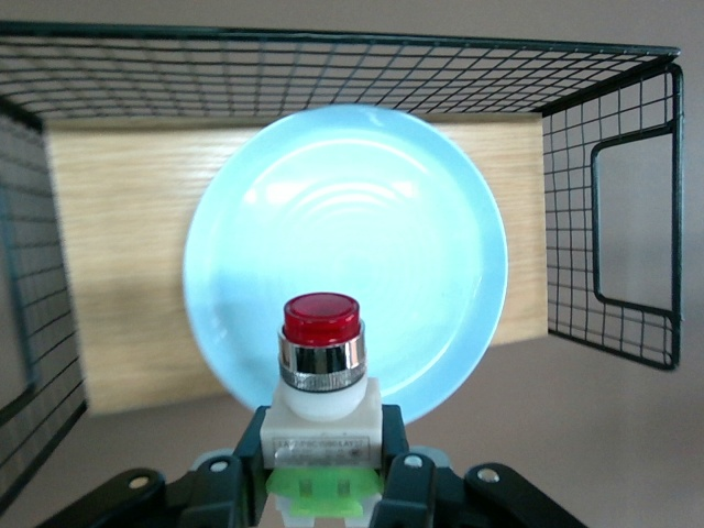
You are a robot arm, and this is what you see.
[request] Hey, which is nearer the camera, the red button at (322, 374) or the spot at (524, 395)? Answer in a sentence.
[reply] The closer one is the red button at (322, 374).
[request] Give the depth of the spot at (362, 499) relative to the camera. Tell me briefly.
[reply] About 13.8 cm.
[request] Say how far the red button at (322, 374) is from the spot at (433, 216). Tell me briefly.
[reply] Close to 18.0 cm.
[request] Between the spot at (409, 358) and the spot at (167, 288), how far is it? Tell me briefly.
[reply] Just about 17.0 cm.
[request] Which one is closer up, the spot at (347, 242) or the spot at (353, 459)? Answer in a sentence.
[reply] The spot at (353, 459) is nearer.
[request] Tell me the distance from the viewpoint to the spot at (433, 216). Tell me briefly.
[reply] About 28.3 cm from the camera.
